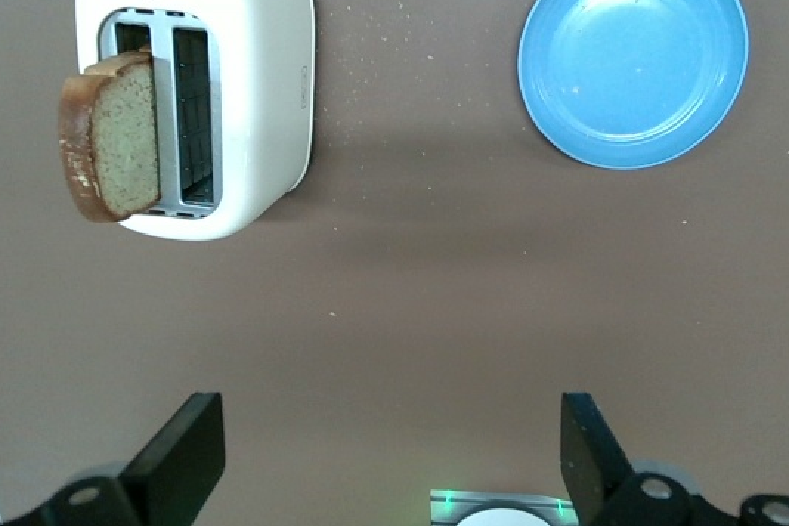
Along the direction of approach, how far does the blue plate near (634, 40) lie ahead of the tips (cm)? Use a full sentence.
Answer:
The forward distance from the fingertips along the approach axis to the blue plate near (634, 40) is 36.5 cm.
The slice near (108, 104) — how much sideways and how much up or down to line up (cm)? Use a full sentence.
Answer:
To center the slice near (108, 104) on the tool axis, the gripper moves 19.1 cm left and 9.7 cm up.
Vertically, in the tool's frame, how far is it from the tool tip's line to the blue plate near (634, 40) (cm)? Use a full sentence.
Answer:
For the arm to point straight at the blue plate near (634, 40), its up/down shift in the gripper's own frame is 16.4 cm up.
How much more forward travel do the fingers need to be level with the slice near (108, 104) (cm)? Use a full sentence.
Answer:
For the fingertips to be even with the slice near (108, 104), the arm must advance 19.9 cm.
Looking down from my wrist, is the blue plate near (634, 40) off to my left?
Answer:
No.
